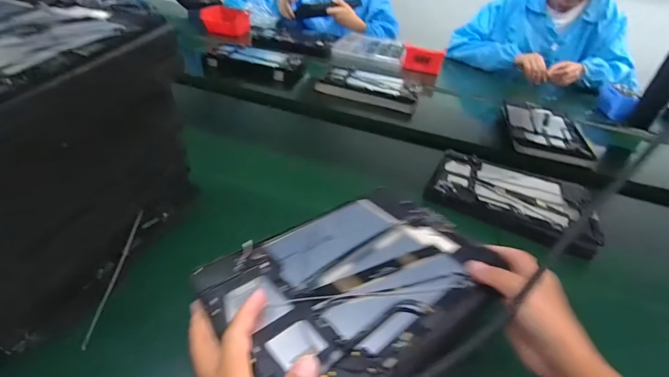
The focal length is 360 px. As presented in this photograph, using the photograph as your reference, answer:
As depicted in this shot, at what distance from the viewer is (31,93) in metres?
0.218

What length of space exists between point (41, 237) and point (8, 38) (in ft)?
0.481

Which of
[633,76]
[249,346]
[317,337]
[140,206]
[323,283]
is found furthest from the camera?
[633,76]

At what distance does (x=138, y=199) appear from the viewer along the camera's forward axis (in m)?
0.368

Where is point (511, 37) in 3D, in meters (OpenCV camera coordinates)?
(0.604, -0.515, 1.226)

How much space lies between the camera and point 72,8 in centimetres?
32.8

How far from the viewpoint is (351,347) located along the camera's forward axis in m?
0.245

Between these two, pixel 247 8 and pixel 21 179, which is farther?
pixel 247 8

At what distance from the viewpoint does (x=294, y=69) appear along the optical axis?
91.6 cm

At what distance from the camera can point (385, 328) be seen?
261mm

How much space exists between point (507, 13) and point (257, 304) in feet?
4.358

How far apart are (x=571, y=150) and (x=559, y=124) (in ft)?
0.412

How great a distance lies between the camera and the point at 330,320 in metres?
0.259

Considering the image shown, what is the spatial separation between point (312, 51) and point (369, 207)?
827 millimetres

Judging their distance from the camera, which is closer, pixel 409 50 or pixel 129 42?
pixel 129 42

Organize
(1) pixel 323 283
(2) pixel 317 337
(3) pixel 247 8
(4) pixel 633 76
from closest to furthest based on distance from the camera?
(2) pixel 317 337
(1) pixel 323 283
(4) pixel 633 76
(3) pixel 247 8

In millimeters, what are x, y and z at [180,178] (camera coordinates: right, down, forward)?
(-186, -12, 434)

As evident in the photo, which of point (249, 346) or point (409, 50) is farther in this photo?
point (409, 50)

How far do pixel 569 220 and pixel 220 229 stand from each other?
1.639 ft

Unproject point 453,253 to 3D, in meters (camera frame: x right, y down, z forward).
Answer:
(0.111, 0.061, 0.335)

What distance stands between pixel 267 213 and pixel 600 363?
385 mm

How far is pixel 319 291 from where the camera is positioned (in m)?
0.280

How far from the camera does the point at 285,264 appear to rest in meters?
0.297
